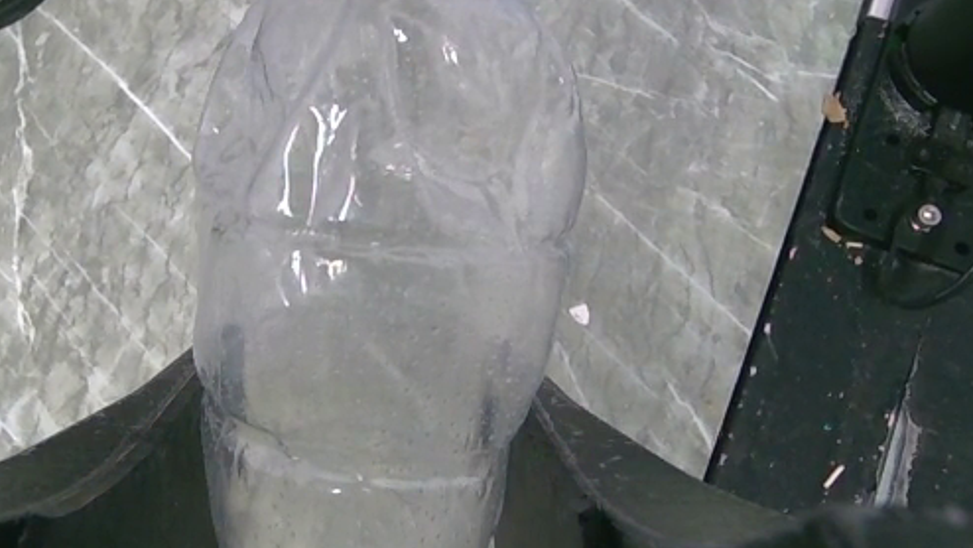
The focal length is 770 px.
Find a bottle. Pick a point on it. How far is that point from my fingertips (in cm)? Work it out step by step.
Where the fingertips would meet: pixel (368, 353), depth ≈ 14.9 cm
Bottle: pixel (390, 152), depth ≈ 8.8 cm
Forward = object depth - fingertip depth = 8.8 - 14.9 = -6.1 cm
Right of the fingertips ≈ 0.5 cm
Down from the fingertips ≈ -3.0 cm
Distance = √(forward² + right² + down²) = √((-6.1)² + 0.5² + (-3.0)²) = 6.8 cm
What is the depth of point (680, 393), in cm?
33.4
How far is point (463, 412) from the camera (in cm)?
9.2
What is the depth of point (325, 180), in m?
0.088
